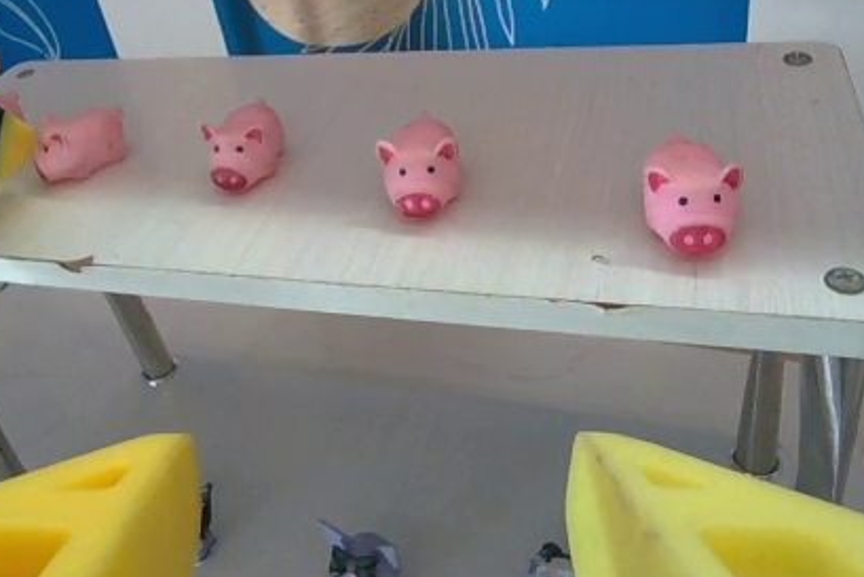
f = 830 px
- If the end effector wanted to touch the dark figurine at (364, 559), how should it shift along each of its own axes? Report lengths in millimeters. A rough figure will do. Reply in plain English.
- 8 millimeters left, 330 millimeters down and 251 millimeters forward in the gripper frame.
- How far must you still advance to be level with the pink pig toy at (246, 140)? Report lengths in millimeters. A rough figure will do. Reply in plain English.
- 268 millimeters or so.
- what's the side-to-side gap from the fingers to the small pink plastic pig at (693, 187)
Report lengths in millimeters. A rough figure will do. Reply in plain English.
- 107 millimeters right or so.
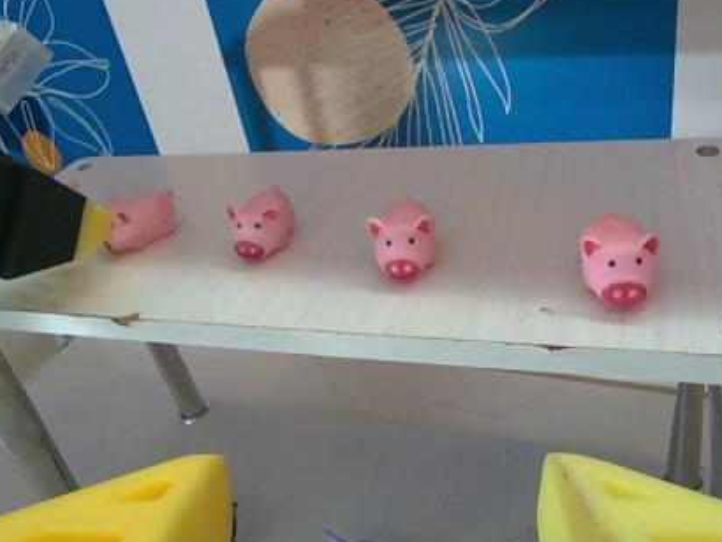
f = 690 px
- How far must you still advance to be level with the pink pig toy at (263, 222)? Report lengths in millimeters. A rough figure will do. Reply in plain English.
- 276 millimeters or so.
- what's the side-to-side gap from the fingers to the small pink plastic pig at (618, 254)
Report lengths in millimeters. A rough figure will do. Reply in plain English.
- 101 millimeters right or so.
